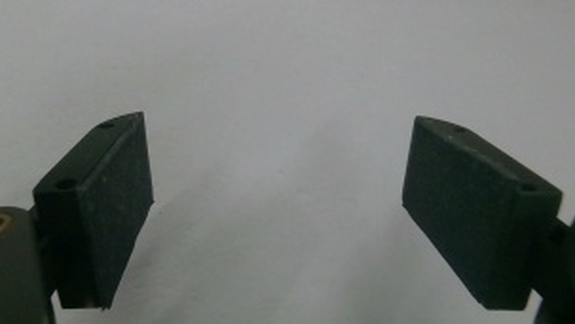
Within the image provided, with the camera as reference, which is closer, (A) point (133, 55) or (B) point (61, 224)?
(B) point (61, 224)

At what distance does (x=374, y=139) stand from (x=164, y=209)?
0.247 feet

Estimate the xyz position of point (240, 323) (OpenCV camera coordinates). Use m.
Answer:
(-0.013, 0.043, 0.110)

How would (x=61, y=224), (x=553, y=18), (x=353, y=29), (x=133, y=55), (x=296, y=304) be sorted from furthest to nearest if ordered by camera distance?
(x=553, y=18) → (x=353, y=29) → (x=133, y=55) → (x=296, y=304) → (x=61, y=224)

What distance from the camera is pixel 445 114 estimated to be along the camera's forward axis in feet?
0.518

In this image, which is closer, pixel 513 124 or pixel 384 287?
pixel 384 287

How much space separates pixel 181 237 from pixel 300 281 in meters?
0.037

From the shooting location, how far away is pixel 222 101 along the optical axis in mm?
143

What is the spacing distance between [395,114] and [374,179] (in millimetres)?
29

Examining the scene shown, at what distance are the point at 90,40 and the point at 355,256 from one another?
0.120m

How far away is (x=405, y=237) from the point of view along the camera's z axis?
13.1 centimetres

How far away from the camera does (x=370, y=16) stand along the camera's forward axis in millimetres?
177

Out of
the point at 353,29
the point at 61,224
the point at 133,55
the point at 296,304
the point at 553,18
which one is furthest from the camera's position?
the point at 553,18

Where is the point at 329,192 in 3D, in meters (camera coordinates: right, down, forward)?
(0.013, 0.010, 0.134)

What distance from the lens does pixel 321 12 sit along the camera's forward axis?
17.3 cm

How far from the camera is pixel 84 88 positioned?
136 millimetres

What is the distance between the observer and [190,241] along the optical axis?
11.8 cm

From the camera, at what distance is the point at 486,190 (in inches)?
3.23

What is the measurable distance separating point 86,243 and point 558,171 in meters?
0.156

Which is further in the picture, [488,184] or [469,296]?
[469,296]

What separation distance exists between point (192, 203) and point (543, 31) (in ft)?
0.558

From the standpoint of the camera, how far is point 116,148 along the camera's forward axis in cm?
8.3

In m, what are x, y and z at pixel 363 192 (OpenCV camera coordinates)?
(0.024, 0.010, 0.136)
